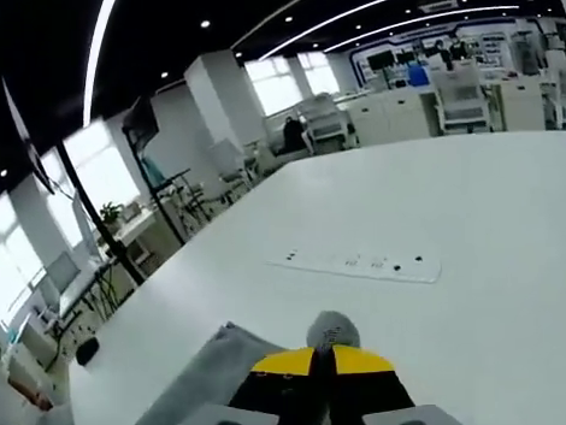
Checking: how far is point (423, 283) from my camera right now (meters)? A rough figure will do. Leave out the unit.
0.27
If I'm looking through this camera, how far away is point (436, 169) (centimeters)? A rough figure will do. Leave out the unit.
50
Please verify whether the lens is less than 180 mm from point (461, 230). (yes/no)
no
